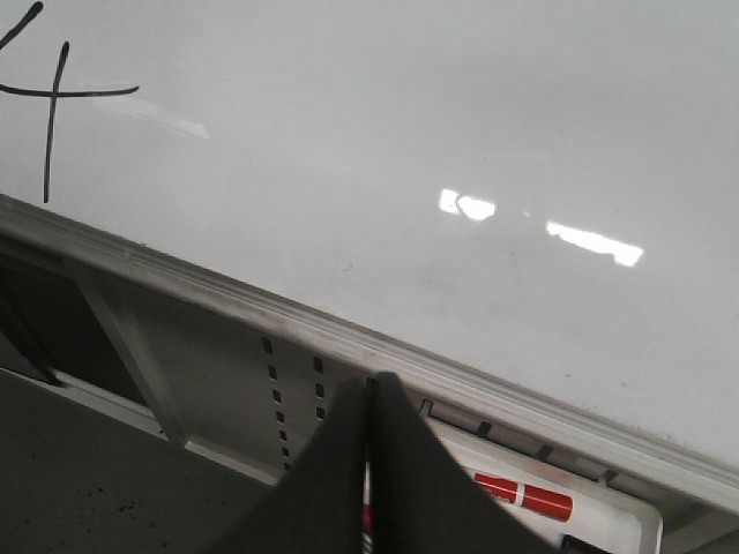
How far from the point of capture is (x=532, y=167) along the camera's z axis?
0.769 feet

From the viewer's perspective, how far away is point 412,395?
0.26 meters

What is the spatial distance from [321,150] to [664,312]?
16.0cm

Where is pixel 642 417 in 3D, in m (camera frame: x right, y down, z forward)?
(0.112, 0.063, 0.237)

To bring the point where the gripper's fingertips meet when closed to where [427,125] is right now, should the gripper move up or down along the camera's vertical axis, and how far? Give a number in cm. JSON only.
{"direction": "up", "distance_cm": 9.2}

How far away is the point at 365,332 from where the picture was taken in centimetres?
26.2

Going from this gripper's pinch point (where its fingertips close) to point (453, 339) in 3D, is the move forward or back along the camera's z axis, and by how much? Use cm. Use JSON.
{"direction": "forward", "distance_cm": 13.6}

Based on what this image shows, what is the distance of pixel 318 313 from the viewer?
0.875 feet

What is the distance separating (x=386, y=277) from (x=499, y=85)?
0.310 ft

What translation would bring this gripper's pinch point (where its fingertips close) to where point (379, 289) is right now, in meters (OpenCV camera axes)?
(0.002, -0.021, 0.141)

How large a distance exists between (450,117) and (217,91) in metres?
0.11

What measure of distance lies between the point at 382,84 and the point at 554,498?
27.4 centimetres

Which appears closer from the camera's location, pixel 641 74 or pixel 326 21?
pixel 641 74

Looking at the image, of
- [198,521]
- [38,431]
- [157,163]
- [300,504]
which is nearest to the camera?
[300,504]

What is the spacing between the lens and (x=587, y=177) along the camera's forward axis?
230 mm

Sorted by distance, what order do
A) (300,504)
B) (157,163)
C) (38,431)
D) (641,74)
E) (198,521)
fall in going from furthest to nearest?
1. (38,431)
2. (198,521)
3. (157,163)
4. (641,74)
5. (300,504)

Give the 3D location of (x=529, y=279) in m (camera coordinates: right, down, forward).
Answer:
(0.066, 0.006, 0.242)

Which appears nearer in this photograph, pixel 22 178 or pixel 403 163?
pixel 403 163

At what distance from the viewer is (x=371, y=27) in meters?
0.24

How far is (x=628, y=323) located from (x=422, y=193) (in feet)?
0.33

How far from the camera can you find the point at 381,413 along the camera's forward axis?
95mm

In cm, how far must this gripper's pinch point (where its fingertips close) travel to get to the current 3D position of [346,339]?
14.6

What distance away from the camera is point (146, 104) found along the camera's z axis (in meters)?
0.27

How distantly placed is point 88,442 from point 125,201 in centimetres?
96.4

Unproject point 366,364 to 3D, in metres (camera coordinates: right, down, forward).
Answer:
(-0.003, 0.045, 0.258)

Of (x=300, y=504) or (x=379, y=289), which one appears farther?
(x=379, y=289)

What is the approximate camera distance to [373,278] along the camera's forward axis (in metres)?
0.26
